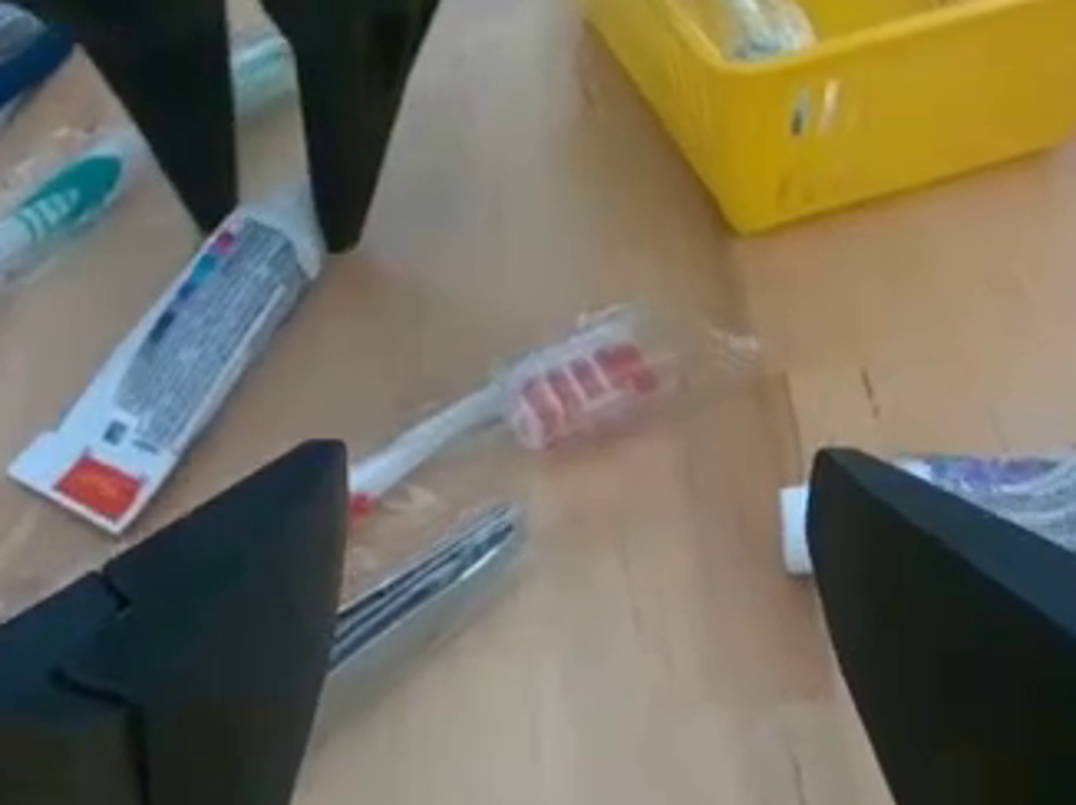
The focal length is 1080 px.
Hooking the tube and towing it rightward across the picture would take it which way, away from the centre or toward the centre? -> Toward the centre
To get the tube out of the picture by the longest sideways route, do I slide it right or left? -> Right
